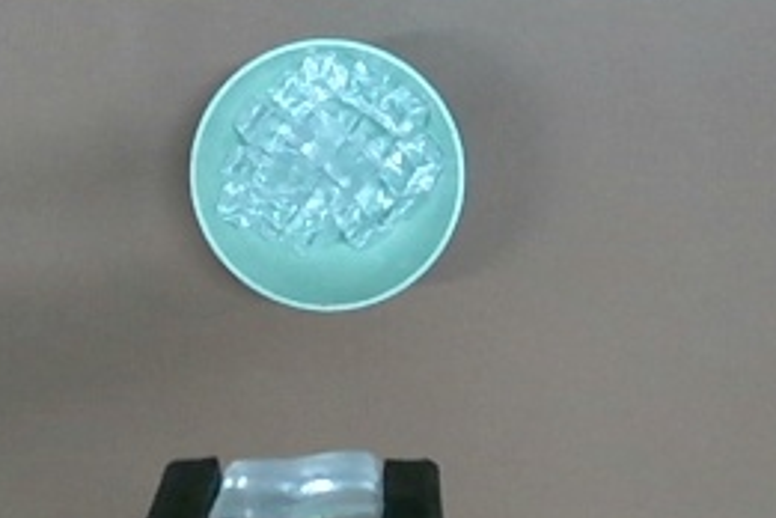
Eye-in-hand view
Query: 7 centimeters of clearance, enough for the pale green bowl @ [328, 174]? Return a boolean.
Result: False
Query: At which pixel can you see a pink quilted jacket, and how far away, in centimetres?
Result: I can't tell, because I don't see any pink quilted jacket.
